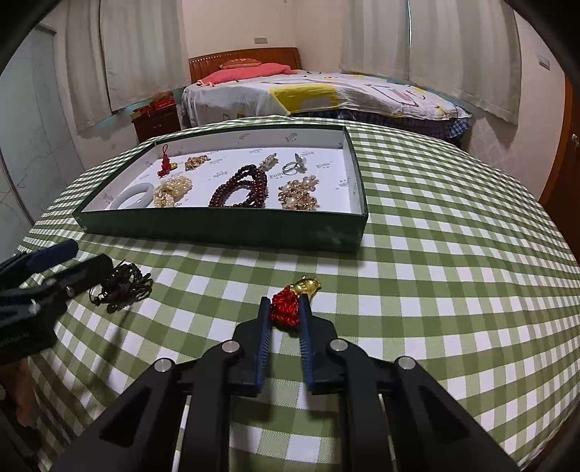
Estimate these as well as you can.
camera depth of the red knotted charm at (285,309) ... 11.5 centimeters
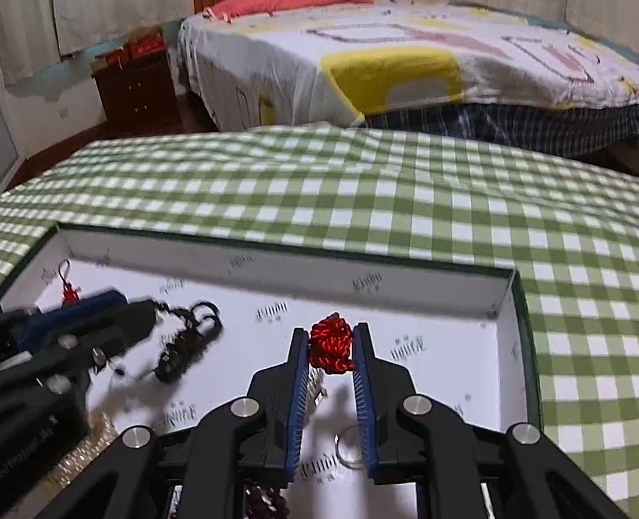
camera depth of the red knotted ornament at (332,347) ... 11.3 centimeters
